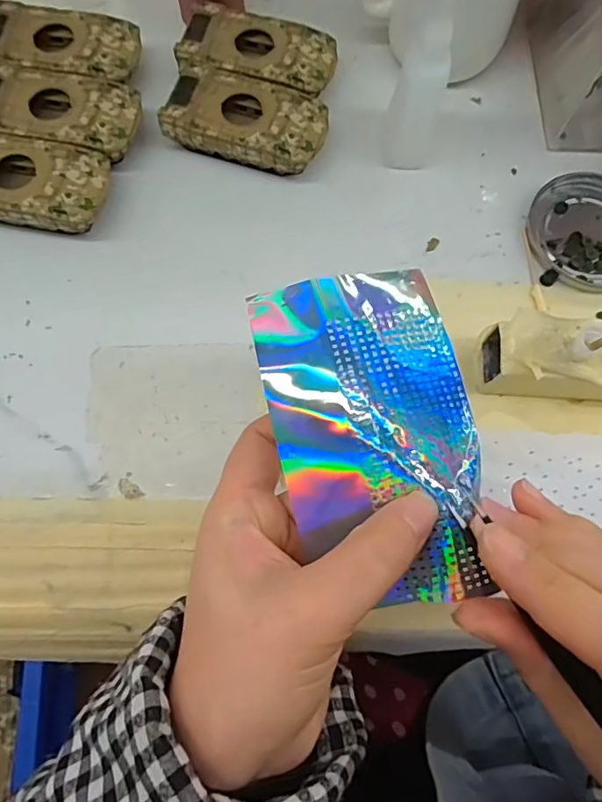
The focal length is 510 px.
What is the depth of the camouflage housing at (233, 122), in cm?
32.0
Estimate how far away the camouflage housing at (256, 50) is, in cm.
33.5
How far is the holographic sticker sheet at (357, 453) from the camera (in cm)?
18.7
